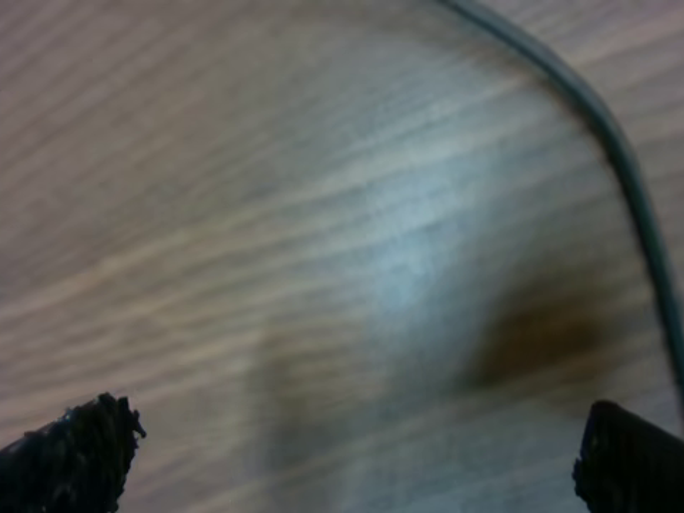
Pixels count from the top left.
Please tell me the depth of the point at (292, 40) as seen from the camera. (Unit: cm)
14.8 cm
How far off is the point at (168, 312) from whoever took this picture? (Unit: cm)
16.0 cm
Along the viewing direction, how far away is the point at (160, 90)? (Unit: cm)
16.1 cm
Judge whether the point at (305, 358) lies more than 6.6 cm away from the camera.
Yes
